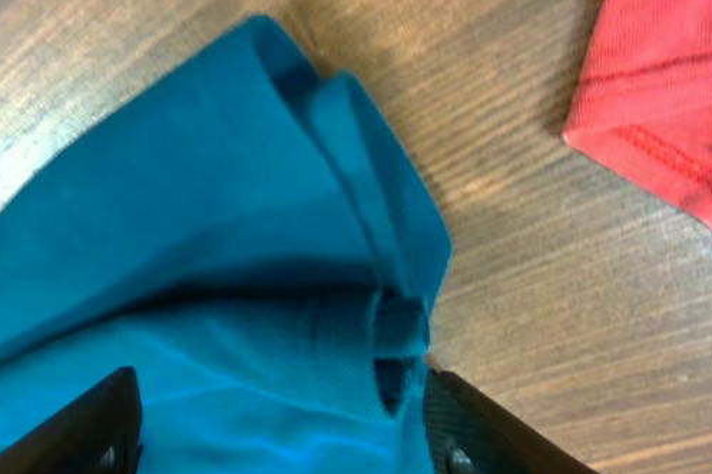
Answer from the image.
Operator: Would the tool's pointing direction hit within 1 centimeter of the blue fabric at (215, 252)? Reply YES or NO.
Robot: NO
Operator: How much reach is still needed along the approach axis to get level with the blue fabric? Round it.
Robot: 9 centimeters
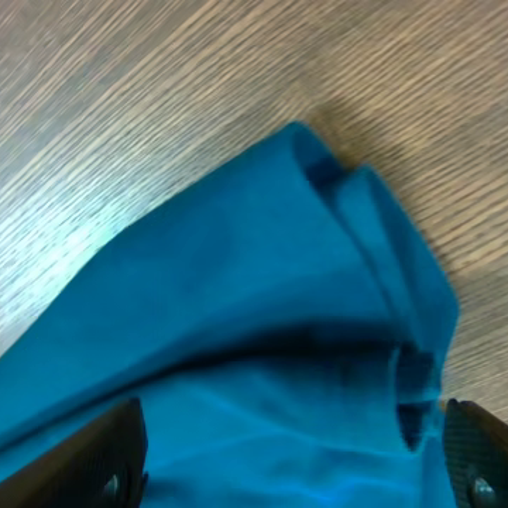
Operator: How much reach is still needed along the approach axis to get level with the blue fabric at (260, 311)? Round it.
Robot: 9 centimeters
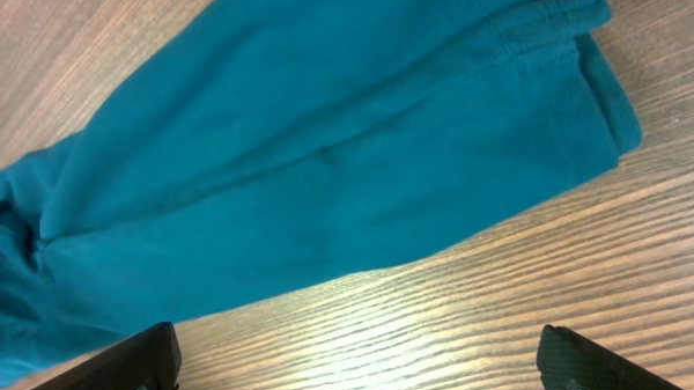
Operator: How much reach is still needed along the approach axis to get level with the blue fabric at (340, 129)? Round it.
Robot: 16 centimeters
